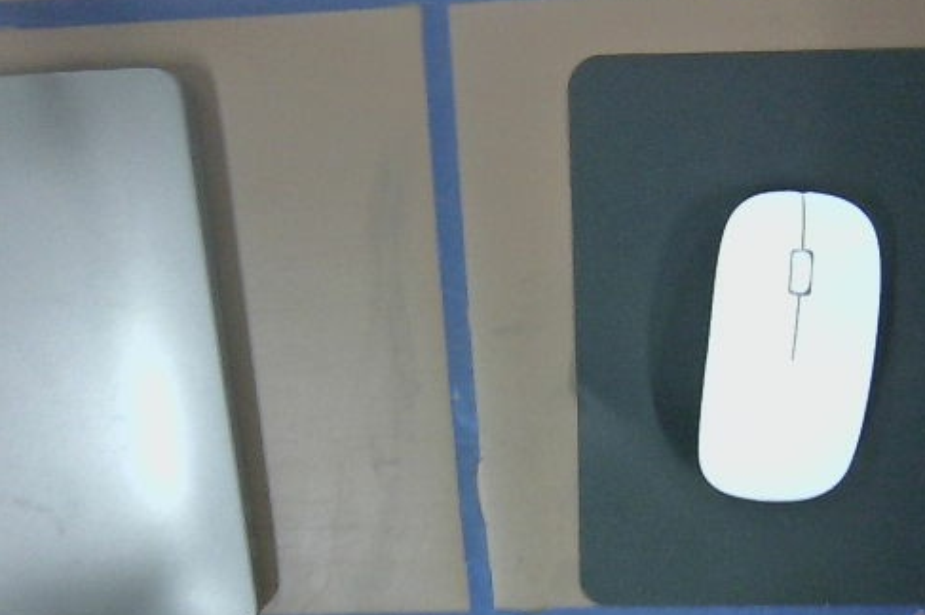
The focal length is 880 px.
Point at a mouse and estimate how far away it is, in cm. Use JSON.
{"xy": [796, 270], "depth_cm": 30.2}
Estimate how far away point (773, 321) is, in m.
0.306
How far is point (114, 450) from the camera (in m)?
0.341
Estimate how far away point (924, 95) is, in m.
0.308
